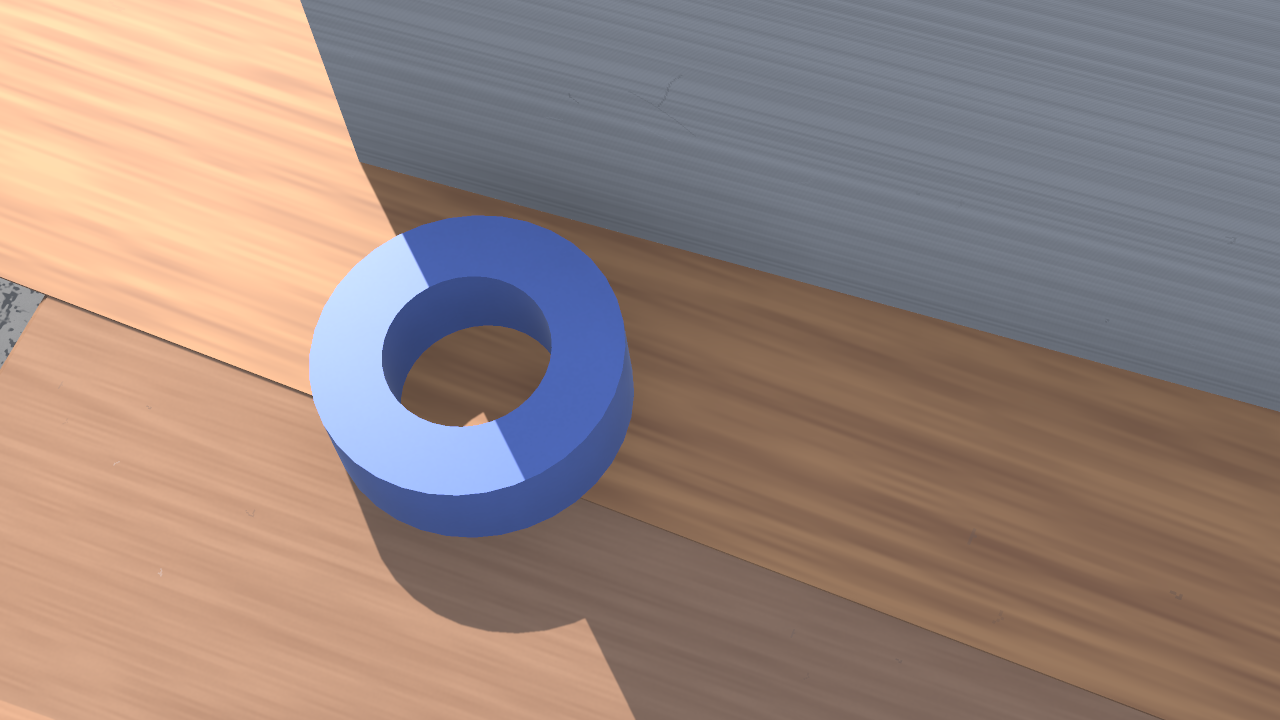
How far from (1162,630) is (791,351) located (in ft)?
0.29

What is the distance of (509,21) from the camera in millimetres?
350

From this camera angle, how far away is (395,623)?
0.37m

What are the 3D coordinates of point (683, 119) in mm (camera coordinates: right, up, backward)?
(8, 43, -357)

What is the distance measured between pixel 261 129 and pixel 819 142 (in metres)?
0.13

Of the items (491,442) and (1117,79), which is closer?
(1117,79)

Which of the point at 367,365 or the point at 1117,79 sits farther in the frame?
the point at 367,365

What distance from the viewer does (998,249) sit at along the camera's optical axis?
0.36 meters

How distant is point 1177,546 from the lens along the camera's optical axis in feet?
1.18

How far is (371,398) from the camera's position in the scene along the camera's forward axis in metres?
0.37

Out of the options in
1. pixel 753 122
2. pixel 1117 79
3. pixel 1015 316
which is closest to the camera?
pixel 1117 79

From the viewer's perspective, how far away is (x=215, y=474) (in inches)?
15.11

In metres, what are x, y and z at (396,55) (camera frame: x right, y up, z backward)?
(-0.046, 0.057, -0.374)

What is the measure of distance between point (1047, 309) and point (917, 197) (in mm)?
37

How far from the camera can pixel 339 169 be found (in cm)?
41.5

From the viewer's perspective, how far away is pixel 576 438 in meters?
0.36

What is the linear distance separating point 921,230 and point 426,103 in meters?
0.10

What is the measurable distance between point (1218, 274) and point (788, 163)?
0.08 meters

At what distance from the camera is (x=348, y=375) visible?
14.53 inches

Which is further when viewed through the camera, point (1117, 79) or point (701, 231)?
point (701, 231)

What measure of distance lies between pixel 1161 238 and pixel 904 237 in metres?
0.05

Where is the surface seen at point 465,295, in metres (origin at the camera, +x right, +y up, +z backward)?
(-0.034, 0.012, -0.383)

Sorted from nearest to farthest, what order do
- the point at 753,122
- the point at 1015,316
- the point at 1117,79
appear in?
the point at 1117,79
the point at 753,122
the point at 1015,316
